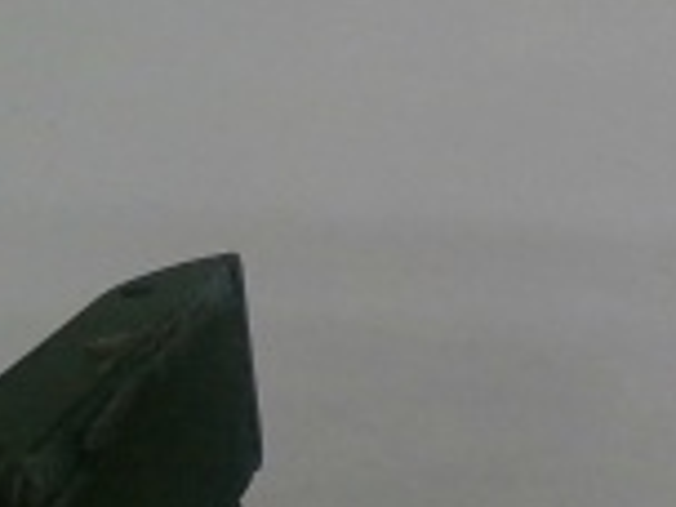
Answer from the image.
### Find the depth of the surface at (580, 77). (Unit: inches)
8.1

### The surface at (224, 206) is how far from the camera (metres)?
0.181

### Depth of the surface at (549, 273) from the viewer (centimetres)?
16.9

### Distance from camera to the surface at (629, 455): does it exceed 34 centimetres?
no

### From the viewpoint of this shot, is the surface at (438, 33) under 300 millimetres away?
yes

